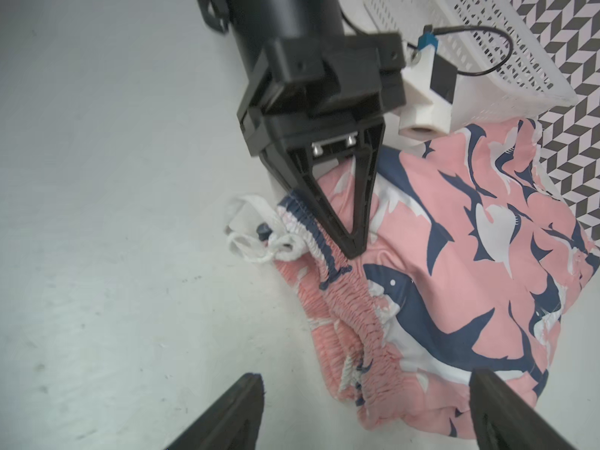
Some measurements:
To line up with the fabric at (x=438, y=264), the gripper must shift right.
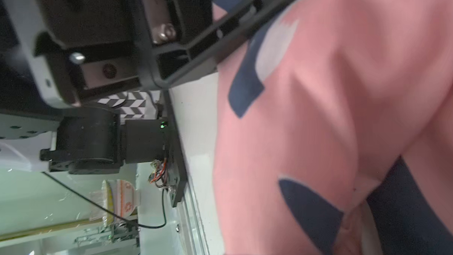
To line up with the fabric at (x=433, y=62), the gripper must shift right.
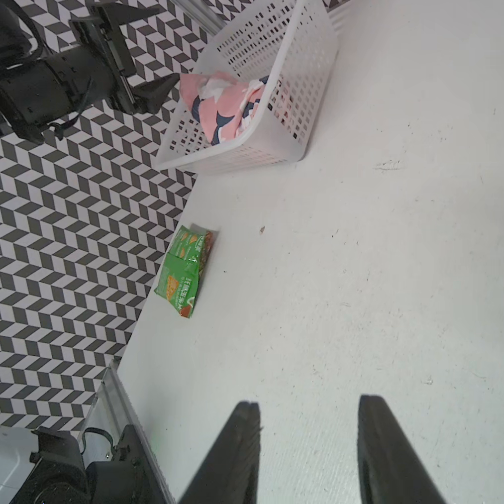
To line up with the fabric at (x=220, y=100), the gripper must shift left.
